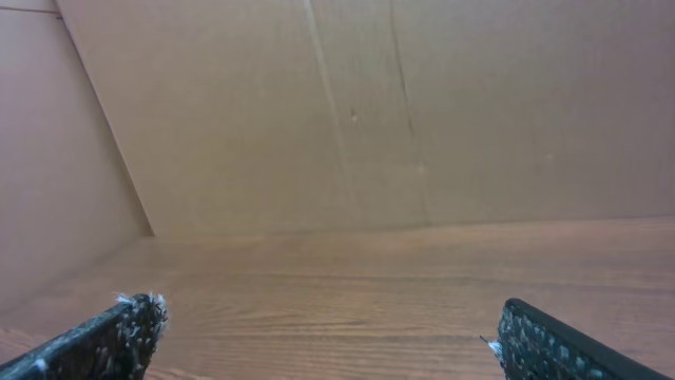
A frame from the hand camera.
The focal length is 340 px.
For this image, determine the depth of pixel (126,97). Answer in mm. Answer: 863 millimeters
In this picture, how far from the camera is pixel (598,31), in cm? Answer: 42.9 centimeters
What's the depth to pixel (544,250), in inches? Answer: 18.2 inches
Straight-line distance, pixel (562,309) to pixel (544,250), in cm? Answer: 12.1 centimeters
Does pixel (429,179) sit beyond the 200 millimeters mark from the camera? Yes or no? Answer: yes
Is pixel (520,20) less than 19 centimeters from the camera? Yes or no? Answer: no
